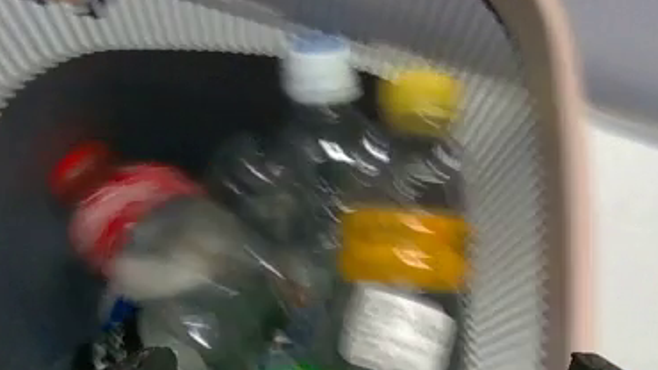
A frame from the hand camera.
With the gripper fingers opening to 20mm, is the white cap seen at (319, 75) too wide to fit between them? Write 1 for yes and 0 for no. 1
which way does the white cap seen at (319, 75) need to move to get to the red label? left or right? left
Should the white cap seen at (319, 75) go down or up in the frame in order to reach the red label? down
